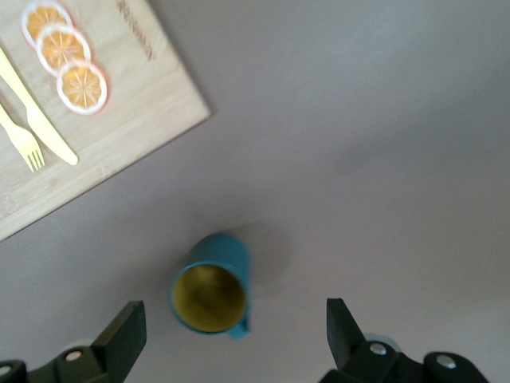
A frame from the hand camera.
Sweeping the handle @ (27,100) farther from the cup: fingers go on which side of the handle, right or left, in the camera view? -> Right
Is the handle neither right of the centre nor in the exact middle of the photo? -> Yes
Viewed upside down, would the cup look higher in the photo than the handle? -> Yes
